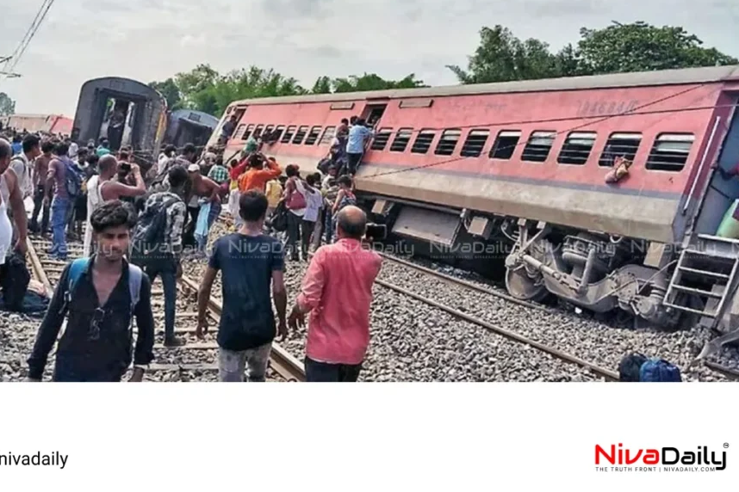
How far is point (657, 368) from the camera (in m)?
3.428
